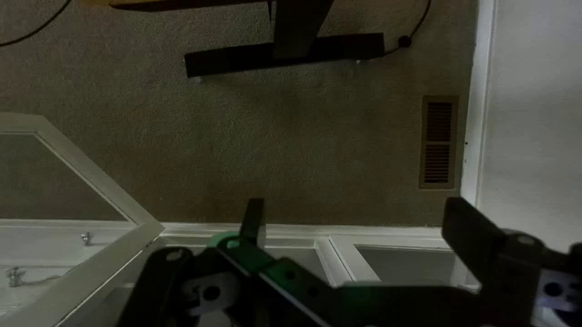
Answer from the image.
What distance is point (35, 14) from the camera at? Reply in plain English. Maybe 733 millimeters.
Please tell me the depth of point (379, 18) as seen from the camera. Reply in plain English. 749 millimeters or so.
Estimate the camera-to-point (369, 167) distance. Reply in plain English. Depth: 795 millimeters.
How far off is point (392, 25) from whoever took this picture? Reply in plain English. It's about 752 millimeters away.
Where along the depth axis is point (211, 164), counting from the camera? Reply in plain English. 777 millimeters or so.
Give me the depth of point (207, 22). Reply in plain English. Around 748 millimeters.
